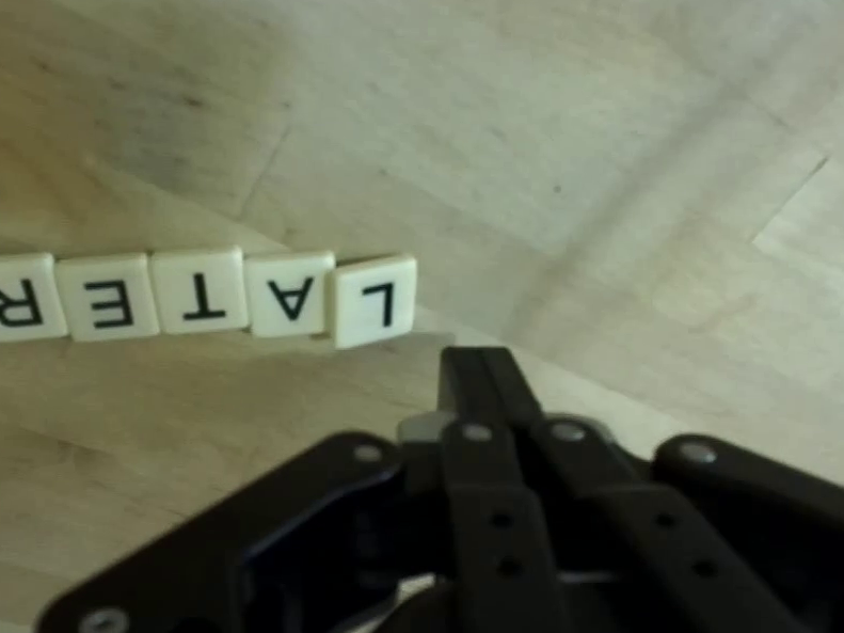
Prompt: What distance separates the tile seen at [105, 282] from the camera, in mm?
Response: ~159 mm

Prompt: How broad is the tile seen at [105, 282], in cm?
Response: ~1.8 cm

